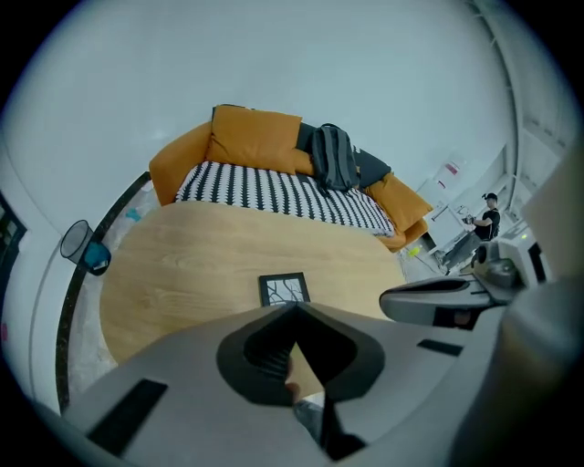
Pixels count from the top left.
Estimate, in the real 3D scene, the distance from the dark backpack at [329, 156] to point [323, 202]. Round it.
around 33 centimetres

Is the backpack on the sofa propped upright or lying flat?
The backpack is propped upright on the sofa.

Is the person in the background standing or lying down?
The person in the background appears to be upright rather than lying down.

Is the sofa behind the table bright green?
No, it is orange-brown.

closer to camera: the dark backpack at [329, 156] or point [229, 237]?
point [229, 237]

